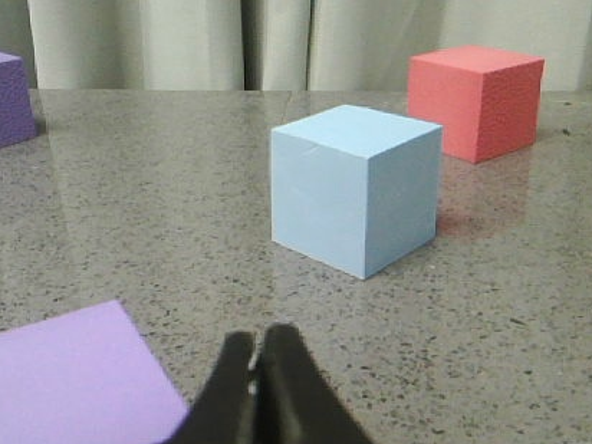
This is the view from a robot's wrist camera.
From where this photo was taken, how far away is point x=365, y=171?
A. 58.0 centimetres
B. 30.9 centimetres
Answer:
B
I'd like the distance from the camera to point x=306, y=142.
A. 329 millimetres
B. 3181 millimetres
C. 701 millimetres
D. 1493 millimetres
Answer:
A
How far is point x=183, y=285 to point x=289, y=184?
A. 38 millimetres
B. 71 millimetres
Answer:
B
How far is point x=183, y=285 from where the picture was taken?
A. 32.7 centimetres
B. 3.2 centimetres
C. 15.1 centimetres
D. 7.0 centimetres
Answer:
A
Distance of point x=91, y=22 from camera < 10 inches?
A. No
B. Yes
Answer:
A
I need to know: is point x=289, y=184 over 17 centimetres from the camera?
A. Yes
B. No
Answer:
A
